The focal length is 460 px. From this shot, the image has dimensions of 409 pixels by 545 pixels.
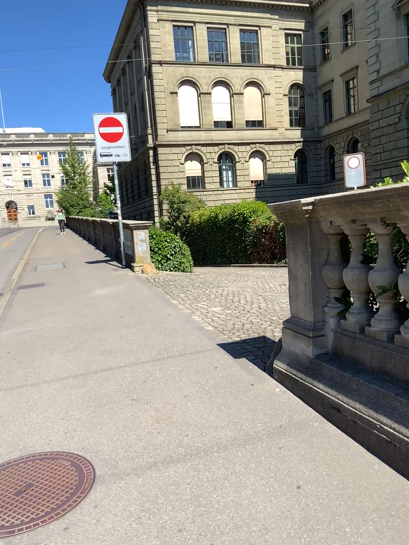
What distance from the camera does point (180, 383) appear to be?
362 cm

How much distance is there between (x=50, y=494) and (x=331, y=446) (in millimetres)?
1519

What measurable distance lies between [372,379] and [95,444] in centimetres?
170

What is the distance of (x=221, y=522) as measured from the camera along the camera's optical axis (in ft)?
6.75

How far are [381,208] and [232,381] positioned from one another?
68.5 inches

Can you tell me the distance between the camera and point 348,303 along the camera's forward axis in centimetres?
309

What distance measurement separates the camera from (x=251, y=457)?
8.31ft

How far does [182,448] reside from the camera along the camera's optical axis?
266cm

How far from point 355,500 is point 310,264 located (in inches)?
61.6

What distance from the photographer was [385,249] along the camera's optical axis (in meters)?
2.68

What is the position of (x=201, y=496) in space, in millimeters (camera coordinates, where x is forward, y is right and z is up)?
(2231, -14, -1084)

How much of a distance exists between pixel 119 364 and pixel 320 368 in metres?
1.92

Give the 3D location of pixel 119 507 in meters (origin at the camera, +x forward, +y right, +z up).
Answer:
(2.20, -0.41, -1.12)

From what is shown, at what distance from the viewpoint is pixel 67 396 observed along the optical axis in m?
3.58

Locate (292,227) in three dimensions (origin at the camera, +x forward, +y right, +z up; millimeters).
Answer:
(3356, 642, 325)

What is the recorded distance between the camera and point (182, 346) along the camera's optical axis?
174 inches

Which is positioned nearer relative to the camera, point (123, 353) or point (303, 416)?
point (303, 416)

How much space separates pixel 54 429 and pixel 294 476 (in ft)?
5.29

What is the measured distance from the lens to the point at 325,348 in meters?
3.16
